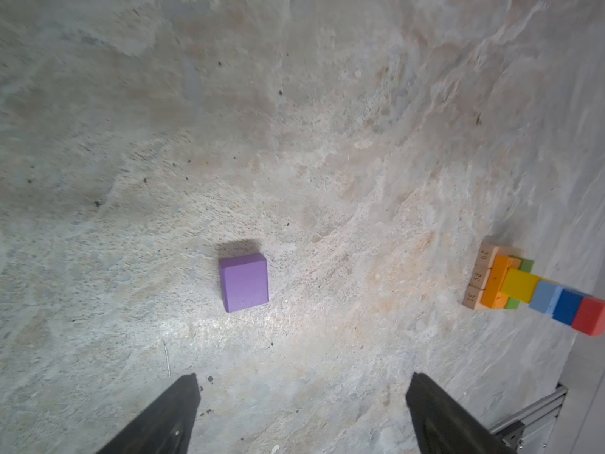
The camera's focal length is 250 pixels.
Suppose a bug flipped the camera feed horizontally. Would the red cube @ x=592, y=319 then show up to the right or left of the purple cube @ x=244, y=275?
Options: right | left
left
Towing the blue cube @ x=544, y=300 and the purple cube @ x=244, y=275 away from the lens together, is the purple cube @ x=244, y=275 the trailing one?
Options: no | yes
yes
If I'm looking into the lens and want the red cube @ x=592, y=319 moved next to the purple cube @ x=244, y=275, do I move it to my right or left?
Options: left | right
right
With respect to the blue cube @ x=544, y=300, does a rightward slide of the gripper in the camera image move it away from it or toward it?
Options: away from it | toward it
toward it
